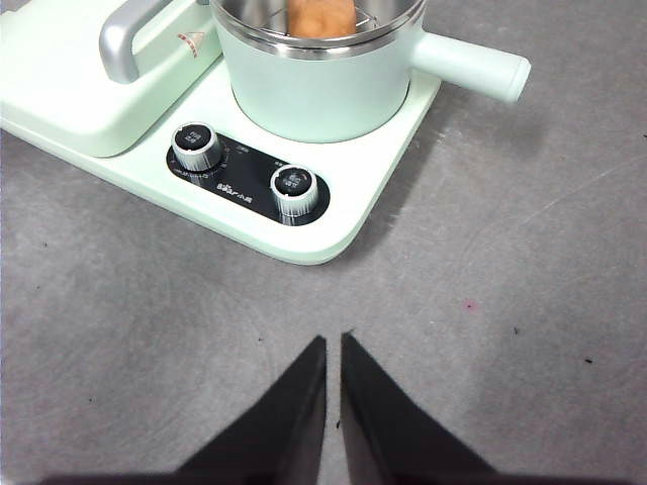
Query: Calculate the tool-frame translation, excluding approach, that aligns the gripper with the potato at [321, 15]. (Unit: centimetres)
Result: Left by 0.7 centimetres, then up by 10.3 centimetres.
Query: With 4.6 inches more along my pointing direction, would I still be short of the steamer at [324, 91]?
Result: Yes
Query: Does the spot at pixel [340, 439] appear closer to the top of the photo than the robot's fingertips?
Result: No.
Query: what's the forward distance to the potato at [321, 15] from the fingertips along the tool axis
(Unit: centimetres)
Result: Approx. 25.1 centimetres.
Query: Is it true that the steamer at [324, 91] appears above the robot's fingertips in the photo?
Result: Yes.
